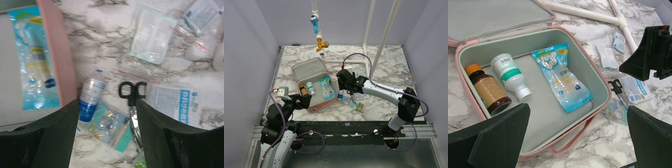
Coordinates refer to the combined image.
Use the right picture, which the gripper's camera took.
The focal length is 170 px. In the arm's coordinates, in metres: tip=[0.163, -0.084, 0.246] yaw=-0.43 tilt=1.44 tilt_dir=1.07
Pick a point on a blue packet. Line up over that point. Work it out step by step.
Blue packet: at (563, 80)
Going straight down, the gripper lands at: (536, 146)
Gap right in the picture ≈ 0.054 m
Gap up in the picture ≈ 0.174 m
Picture right, in the arm's axes = (cos(yaw), sin(yaw)) = (cos(-0.43), sin(-0.43)) = (0.909, -0.417)
Picture up, in the arm's axes = (-sin(yaw), cos(yaw)) = (0.417, 0.909)
Move = gap right × picture right + gap up × picture up = 0.054 × (0.909, -0.417) + 0.174 × (0.417, 0.909) = (0.122, 0.136) m
New position = tip + move = (0.163, -0.084) + (0.122, 0.136) = (0.285, 0.052) m
Length of the move = √(0.122² + 0.136²) = 0.183 m
Lined up before the move (within 0.02 m)? 0.183 ≥ 0.02, so no
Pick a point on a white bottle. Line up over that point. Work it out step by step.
White bottle: at (511, 76)
Going straight down, the gripper lands at: (536, 146)
Gap right in the picture ≈ -0.064 m
Gap up in the picture ≈ 0.134 m
Picture right, in the arm's axes = (cos(yaw), sin(yaw)) = (cos(-0.43), sin(-0.43)) = (0.909, -0.417)
Picture up, in the arm's axes = (-sin(yaw), cos(yaw)) = (0.417, 0.909)
Move = gap right × picture right + gap up × picture up = -0.064 × (0.909, -0.417) + 0.134 × (0.417, 0.909) = (-0.002, 0.148) m
New position = tip + move = (0.163, -0.084) + (-0.002, 0.148) = (0.161, 0.064) m
Length of the move = √((-0.002)² + 0.148²) = 0.148 m
Lined up before the move (within 0.02 m)? 0.148 ≥ 0.02, so no
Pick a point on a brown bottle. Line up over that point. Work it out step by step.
Brown bottle: at (487, 89)
Going straight down, the gripper lands at: (536, 146)
Gap right in the picture ≈ -0.095 m
Gap up in the picture ≈ 0.095 m
Picture right, in the arm's axes = (cos(yaw), sin(yaw)) = (cos(-0.43), sin(-0.43)) = (0.909, -0.417)
Picture up, in the arm's axes = (-sin(yaw), cos(yaw)) = (0.417, 0.909)
Move = gap right × picture right + gap up × picture up = -0.095 × (0.909, -0.417) + 0.095 × (0.417, 0.909) = (-0.047, 0.126) m
New position = tip + move = (0.163, -0.084) + (-0.047, 0.126) = (0.116, 0.042) m
Length of the move = √((-0.047)² + 0.126²) = 0.134 m
Lined up before the move (within 0.02 m)? 0.134 ≥ 0.02, so no
